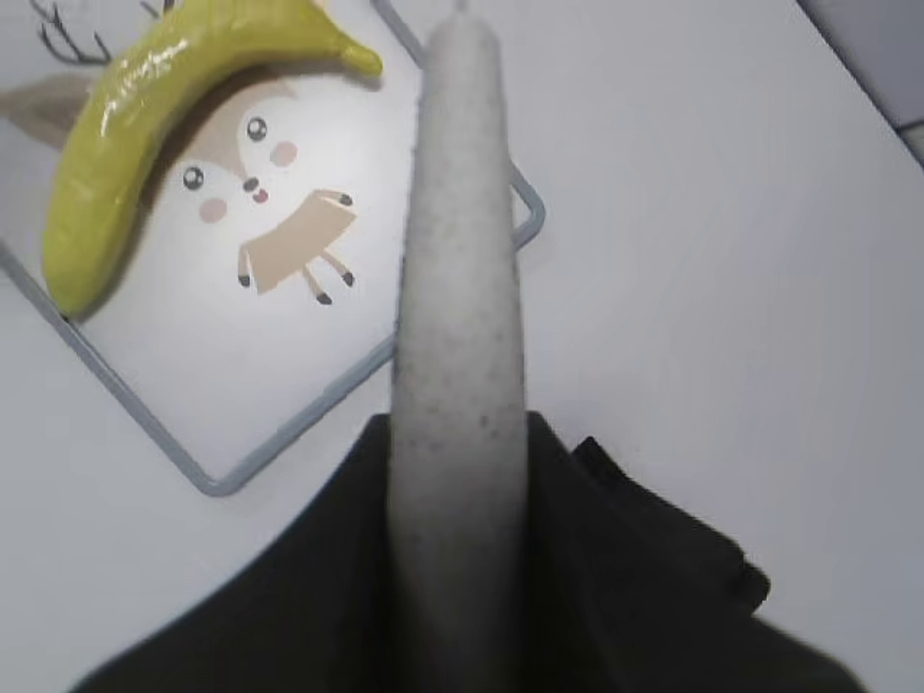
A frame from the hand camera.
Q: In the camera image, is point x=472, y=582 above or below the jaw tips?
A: Below
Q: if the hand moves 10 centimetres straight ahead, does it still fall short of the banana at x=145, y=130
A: Yes
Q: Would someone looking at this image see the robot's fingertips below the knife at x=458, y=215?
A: Yes
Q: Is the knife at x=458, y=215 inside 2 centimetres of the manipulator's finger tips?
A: No
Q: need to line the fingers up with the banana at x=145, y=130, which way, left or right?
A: Left
